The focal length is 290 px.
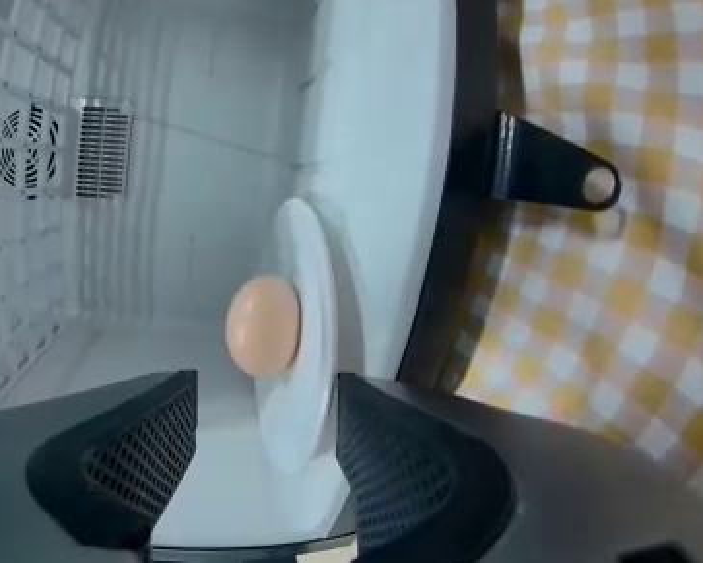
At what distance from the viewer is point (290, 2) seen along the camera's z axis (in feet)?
0.638

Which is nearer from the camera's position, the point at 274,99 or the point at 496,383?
the point at 496,383

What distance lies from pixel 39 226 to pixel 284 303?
0.864 ft

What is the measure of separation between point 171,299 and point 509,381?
276mm

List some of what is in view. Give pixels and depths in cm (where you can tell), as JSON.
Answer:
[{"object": "white plate", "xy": [311, 321], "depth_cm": 13.3}, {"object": "brown egg", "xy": [263, 325], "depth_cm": 14.0}, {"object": "white wire shelf", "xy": [12, 127]}]

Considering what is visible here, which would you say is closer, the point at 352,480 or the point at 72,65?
the point at 352,480

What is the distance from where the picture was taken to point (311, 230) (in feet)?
0.445

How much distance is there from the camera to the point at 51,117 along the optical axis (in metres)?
0.144

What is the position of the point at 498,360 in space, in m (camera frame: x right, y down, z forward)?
(0.061, 0.033, 0.124)

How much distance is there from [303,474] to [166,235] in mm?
227

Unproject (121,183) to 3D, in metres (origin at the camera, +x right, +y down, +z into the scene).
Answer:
(-0.207, -0.086, 0.202)

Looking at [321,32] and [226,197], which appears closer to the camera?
[321,32]

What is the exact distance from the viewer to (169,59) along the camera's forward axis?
18.2cm

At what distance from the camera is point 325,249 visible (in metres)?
0.125

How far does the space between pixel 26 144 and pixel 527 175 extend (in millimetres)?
360

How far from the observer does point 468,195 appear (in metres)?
0.099

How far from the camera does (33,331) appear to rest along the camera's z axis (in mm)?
167

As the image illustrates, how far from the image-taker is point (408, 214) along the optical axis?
10.1 cm
